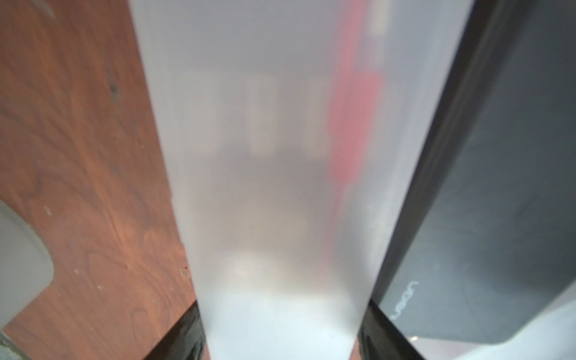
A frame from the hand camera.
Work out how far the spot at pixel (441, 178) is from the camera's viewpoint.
6.0 cm.

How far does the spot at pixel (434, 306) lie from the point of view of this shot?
8.4 cm.

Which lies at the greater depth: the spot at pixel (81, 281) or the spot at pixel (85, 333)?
The spot at pixel (85, 333).

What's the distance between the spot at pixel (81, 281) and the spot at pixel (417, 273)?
18.5 cm.

